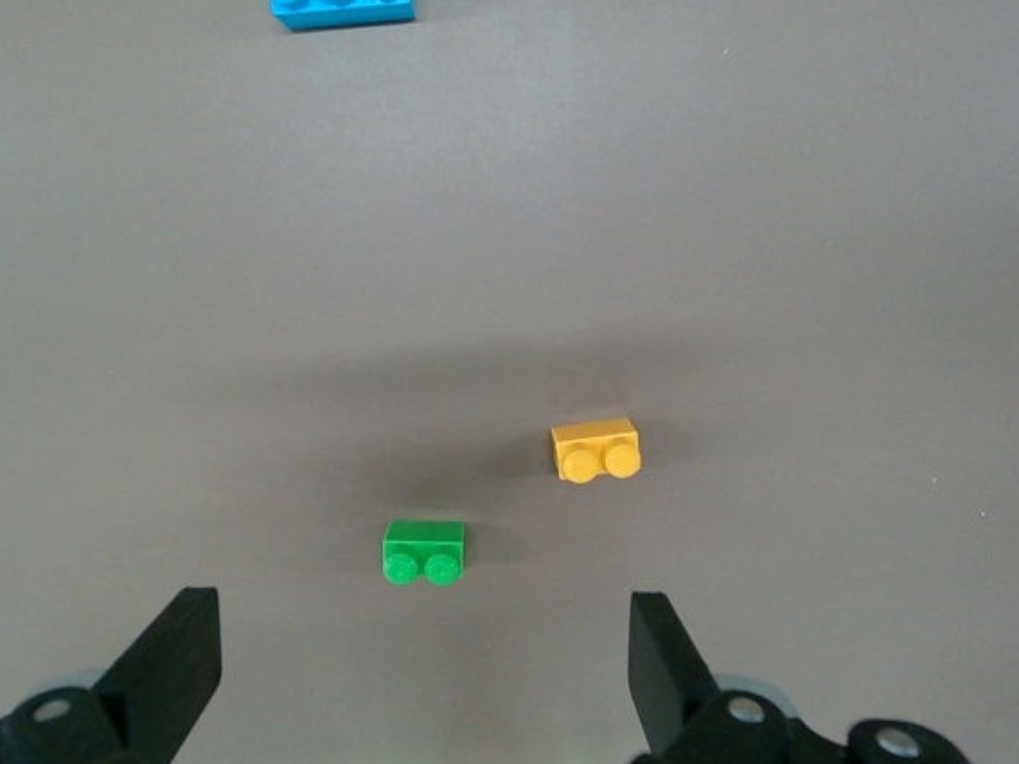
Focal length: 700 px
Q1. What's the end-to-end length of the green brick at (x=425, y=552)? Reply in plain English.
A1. Measured along its longest side, the green brick at (x=425, y=552) is about 6.5 cm.

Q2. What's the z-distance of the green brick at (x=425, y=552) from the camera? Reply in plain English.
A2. From where the picture was taken, the green brick at (x=425, y=552) is about 54.4 cm away.

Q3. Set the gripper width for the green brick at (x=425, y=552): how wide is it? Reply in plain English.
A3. The true width of the green brick at (x=425, y=552) is 4.6 cm.

